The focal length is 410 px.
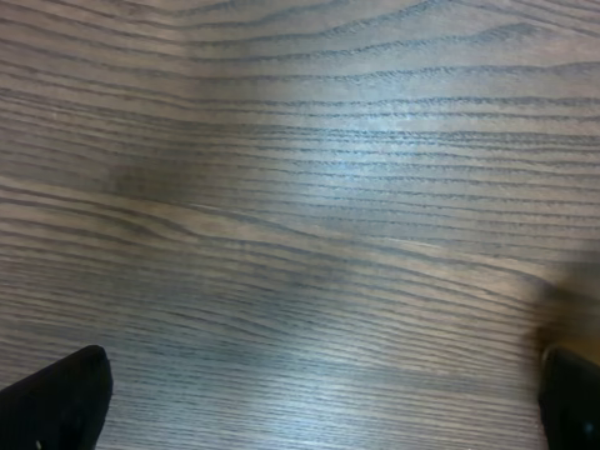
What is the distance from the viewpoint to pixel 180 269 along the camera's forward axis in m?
0.210

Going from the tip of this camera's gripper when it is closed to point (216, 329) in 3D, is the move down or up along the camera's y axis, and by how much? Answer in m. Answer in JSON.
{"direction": "down", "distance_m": 0.021}

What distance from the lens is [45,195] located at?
7.87 inches

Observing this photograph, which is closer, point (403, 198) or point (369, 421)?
point (403, 198)

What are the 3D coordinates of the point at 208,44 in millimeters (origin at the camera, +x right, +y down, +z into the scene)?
(-43, -85, 192)

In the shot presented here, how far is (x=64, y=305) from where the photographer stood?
0.689 feet

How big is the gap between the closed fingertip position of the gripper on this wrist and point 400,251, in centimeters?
13.1

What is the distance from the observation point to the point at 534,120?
0.206m

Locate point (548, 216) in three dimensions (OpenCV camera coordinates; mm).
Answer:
(137, -4, 216)

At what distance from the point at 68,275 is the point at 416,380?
0.639 ft

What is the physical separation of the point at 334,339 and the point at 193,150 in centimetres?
12.3

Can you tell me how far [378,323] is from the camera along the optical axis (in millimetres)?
221

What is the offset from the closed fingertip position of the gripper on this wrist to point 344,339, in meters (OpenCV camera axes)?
(0.021, 0.029, 0.127)

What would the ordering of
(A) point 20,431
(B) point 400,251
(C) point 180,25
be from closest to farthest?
(A) point 20,431 → (C) point 180,25 → (B) point 400,251

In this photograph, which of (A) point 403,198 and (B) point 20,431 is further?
(A) point 403,198

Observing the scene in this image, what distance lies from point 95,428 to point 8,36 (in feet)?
0.599

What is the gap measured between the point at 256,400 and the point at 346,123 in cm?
15.7

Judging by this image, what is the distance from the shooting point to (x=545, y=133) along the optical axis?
20.8cm

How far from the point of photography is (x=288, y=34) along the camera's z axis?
19.3 cm

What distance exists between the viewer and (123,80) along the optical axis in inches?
7.59

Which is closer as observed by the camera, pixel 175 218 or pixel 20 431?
pixel 20 431

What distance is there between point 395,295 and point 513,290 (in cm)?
6.8

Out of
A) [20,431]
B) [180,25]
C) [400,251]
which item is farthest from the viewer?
[400,251]

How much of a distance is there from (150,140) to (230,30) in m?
0.064

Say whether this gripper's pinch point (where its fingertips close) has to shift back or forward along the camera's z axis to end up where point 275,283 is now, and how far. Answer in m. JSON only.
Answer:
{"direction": "forward", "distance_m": 0.119}

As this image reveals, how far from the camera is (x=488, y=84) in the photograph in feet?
0.661

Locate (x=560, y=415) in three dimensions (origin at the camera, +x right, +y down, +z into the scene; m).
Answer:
(0.050, 0.037, 0.074)
